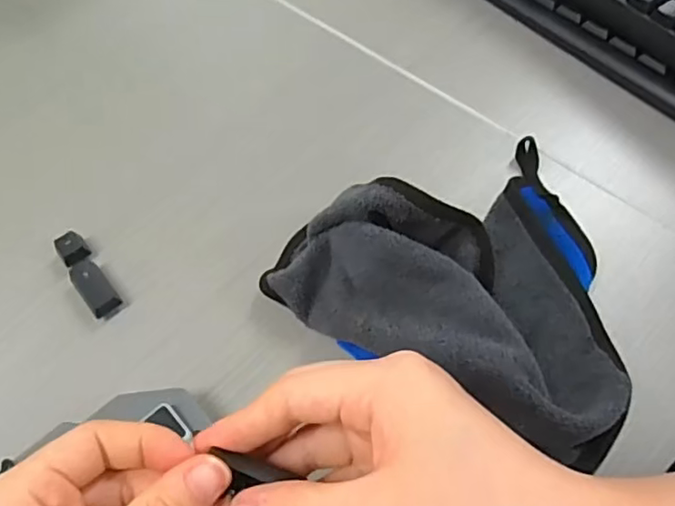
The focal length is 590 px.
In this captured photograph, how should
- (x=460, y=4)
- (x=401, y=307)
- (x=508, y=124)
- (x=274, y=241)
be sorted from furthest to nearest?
(x=460, y=4)
(x=508, y=124)
(x=274, y=241)
(x=401, y=307)

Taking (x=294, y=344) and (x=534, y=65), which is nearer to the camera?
(x=294, y=344)

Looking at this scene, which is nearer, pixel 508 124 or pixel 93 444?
pixel 93 444

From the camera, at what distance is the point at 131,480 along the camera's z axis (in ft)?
0.656

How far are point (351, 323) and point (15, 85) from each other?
0.338 metres

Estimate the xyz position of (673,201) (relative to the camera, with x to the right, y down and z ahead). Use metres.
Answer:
(0.211, -0.032, 0.372)

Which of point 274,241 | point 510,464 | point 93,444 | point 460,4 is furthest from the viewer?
point 460,4

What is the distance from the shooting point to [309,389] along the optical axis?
0.184 m

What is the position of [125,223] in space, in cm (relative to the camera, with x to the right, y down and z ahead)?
(-13.5, -1.9, 37.8)

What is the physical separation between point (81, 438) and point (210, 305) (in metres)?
0.155

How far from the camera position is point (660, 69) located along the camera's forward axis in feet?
1.285

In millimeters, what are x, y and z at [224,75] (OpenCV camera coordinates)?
(-87, -136, 457)

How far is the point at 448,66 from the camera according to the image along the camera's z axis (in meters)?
0.431

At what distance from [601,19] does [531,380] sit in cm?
27.8

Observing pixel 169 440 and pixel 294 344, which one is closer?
pixel 169 440

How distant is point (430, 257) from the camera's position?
288mm

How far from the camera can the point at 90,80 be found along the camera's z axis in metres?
0.457

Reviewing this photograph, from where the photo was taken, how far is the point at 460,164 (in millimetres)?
387

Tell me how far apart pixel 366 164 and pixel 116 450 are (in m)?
0.246

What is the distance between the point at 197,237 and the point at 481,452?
9.97 inches

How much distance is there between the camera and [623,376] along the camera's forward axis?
294mm

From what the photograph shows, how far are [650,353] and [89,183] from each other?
509 mm

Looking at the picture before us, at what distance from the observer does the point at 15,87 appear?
44.9 cm
